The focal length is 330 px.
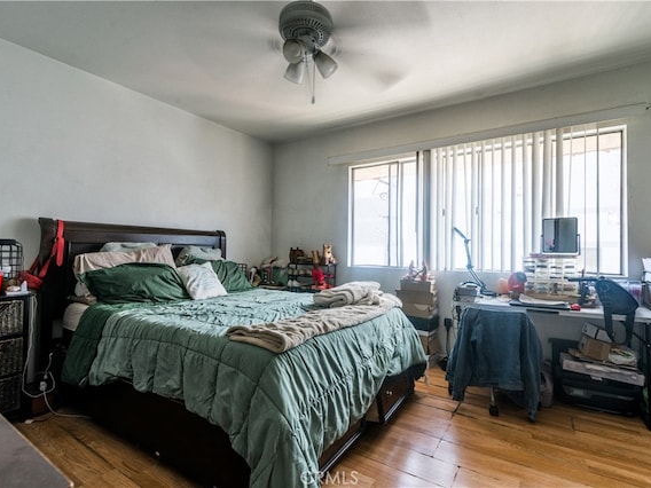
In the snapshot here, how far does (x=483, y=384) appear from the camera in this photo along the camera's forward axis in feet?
7.63

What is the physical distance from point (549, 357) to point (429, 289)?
1163 mm

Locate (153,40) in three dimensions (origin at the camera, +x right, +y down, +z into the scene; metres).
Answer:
(-1.24, -1.46, 2.36)

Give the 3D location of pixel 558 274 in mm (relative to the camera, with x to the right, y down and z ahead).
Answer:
(1901, 248, 2692)

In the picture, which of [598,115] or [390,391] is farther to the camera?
[598,115]

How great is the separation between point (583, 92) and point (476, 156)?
0.95 m

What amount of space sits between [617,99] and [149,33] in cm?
364

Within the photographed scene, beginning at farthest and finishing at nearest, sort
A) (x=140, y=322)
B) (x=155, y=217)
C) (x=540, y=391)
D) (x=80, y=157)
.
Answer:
(x=155, y=217) > (x=80, y=157) > (x=540, y=391) > (x=140, y=322)

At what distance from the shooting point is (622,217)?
2709mm

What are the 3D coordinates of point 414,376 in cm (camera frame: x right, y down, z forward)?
(69, 104, 258)

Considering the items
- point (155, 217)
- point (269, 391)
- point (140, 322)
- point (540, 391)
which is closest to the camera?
point (269, 391)

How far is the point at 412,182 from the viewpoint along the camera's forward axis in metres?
3.78

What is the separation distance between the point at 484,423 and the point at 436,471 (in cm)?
69

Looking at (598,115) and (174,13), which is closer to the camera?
(174,13)

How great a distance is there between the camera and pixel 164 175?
3.39 meters

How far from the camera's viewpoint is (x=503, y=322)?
2283 mm

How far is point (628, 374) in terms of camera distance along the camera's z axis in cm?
229

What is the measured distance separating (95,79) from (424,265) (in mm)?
3535

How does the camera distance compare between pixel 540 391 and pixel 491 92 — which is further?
pixel 491 92

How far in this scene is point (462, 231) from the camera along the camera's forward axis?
133 inches

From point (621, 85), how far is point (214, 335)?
11.8ft

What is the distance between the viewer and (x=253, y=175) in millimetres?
4453

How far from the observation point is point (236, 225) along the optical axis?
13.8 feet
